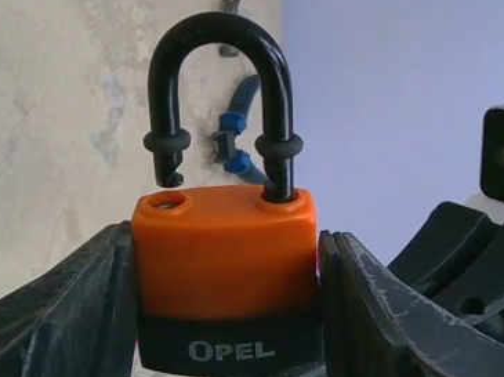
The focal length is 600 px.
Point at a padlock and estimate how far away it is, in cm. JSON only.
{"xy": [224, 238], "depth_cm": 13.0}
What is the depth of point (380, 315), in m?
0.09
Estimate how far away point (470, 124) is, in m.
0.68
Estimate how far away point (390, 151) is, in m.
0.71
